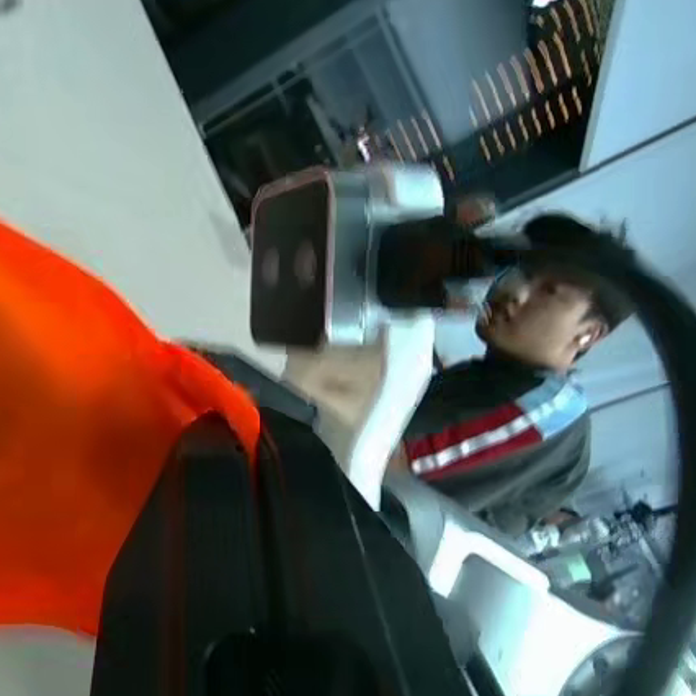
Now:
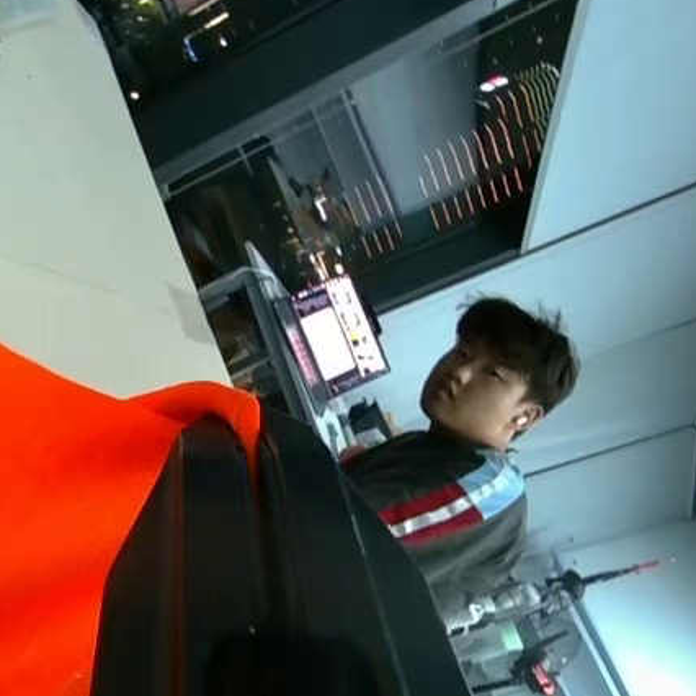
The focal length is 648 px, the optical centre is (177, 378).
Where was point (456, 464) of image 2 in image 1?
[513, 387]
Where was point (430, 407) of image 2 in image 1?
[486, 332]
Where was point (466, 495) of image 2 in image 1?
[524, 415]
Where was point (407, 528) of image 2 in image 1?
[464, 450]
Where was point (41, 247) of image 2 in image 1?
[78, 167]
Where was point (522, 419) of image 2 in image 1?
[584, 337]
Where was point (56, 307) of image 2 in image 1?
[96, 225]
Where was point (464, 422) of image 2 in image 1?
[522, 344]
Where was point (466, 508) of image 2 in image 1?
[525, 428]
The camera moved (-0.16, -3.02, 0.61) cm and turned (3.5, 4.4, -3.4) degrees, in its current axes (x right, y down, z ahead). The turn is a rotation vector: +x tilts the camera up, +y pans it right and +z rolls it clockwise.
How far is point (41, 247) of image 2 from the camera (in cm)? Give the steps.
Match in image 1: (78, 167)
Lens distortion: small
Without the rotation = (78, 167) rotated by (-3.5, -4.4, 3.4) degrees = (40, 200)
Disparity in y = 200 - 247 = -47 px
Pixels from centre = 200 - 378 = -178 px
Depth = (focal length * move down - pixels from centre * move ahead) / disparity = (648 * (-3.02) - (-178) * 0.61) / (-47) = (-1956.96 - (-108.58)) / (-47) = -1848.38 / (-47) = 39.3 cm
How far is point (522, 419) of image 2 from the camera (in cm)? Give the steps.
Match in image 1: (584, 337)
Lens distortion: too large to triangulate
Estimated depth ~ 97.9 cm
